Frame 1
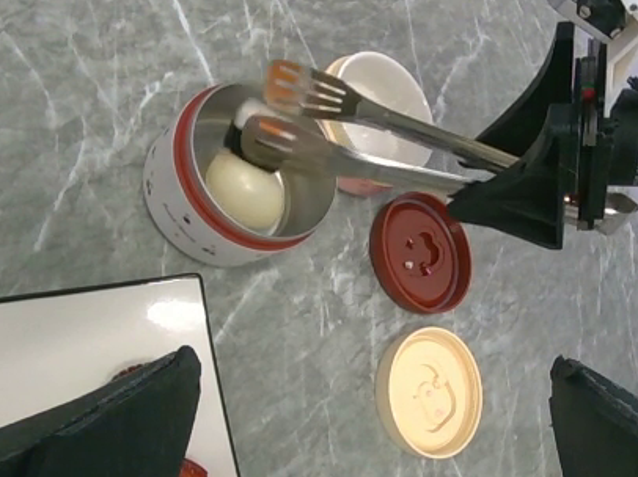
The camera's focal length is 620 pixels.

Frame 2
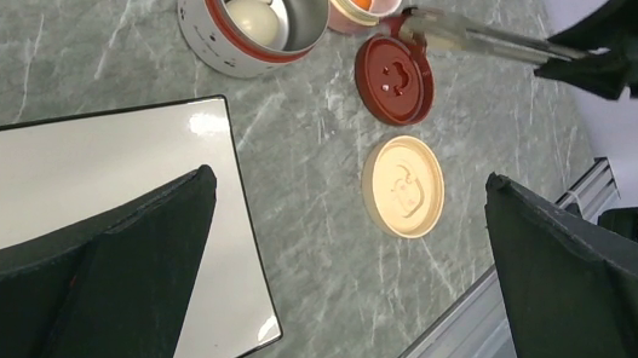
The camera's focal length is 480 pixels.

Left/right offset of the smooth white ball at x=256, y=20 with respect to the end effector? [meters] left: 0.093 m
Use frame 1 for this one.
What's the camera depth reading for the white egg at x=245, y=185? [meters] about 0.412 m
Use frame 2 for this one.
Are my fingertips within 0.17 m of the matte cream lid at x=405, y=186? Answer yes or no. no
